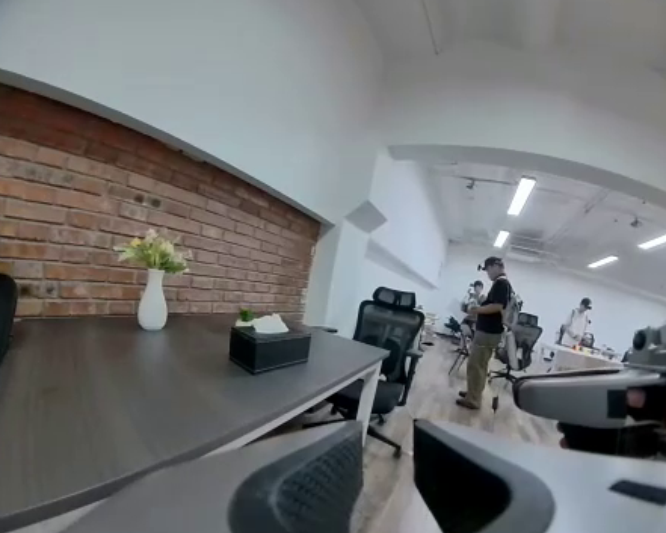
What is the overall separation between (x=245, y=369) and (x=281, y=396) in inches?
6.12

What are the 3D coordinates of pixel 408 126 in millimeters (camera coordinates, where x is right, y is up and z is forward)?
(533, 1132, 1651)

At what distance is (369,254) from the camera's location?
2621 mm

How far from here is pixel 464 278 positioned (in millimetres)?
4718

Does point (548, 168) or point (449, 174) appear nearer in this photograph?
point (548, 168)

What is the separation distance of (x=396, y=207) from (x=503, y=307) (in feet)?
5.359

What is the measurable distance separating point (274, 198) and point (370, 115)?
3.882ft

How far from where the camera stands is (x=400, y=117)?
1.704 meters

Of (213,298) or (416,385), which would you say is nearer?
(213,298)

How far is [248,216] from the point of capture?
1.266 meters

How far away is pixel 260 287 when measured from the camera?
1.386m

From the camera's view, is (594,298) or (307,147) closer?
(307,147)

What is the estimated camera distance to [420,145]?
1578 millimetres

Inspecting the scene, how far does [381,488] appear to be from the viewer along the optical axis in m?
0.823

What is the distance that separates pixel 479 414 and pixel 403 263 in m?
2.222

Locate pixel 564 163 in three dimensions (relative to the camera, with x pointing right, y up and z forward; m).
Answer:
(1.468, 0.805, 1.028)

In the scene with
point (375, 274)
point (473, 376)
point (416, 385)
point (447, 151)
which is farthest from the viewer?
point (375, 274)

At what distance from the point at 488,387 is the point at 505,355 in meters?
0.550

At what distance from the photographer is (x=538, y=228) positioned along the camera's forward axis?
374.8cm

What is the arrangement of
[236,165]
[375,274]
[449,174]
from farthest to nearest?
[449,174]
[375,274]
[236,165]

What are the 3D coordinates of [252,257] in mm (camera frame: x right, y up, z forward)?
(-453, 58, 1324)

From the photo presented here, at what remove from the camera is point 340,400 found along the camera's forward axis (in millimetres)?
1064

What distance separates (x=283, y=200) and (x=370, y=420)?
1.665 meters
